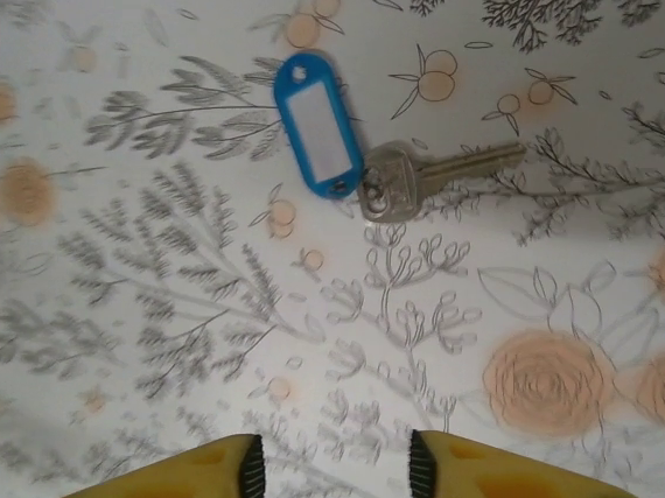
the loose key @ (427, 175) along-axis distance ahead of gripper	3.0 in
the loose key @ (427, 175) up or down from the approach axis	up
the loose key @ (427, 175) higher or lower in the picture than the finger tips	higher
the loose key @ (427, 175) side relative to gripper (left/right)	right
